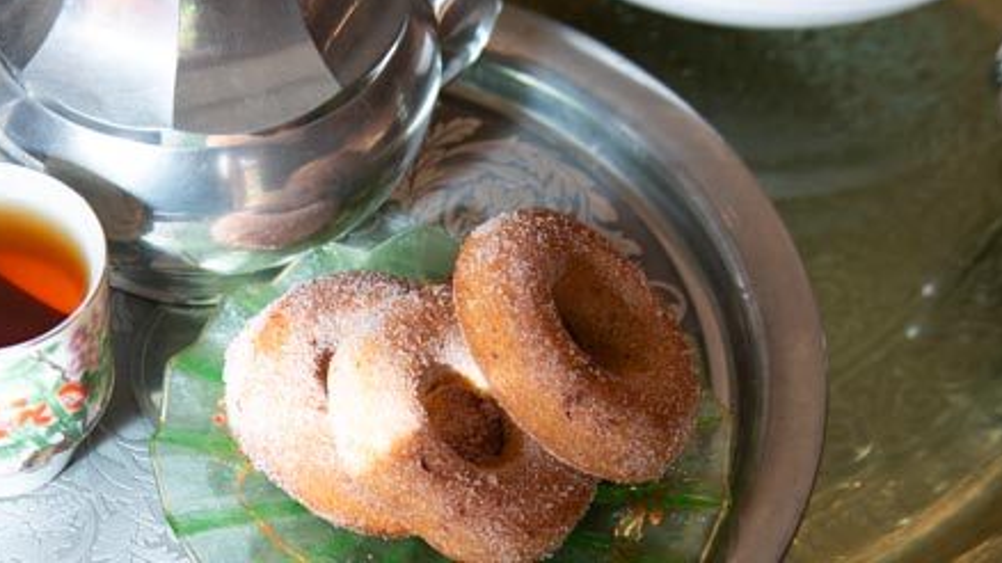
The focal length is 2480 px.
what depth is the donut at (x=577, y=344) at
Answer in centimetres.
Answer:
Approximately 65.4cm.
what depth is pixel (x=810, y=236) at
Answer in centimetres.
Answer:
Approximately 78.2cm.
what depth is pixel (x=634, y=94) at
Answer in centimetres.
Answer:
Approximately 79.4cm.
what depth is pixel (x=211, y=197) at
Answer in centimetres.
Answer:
Approximately 66.8cm.
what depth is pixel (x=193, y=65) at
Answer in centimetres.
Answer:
Approximately 65.0cm.
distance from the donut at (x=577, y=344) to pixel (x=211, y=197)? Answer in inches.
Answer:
Approximately 4.1in.
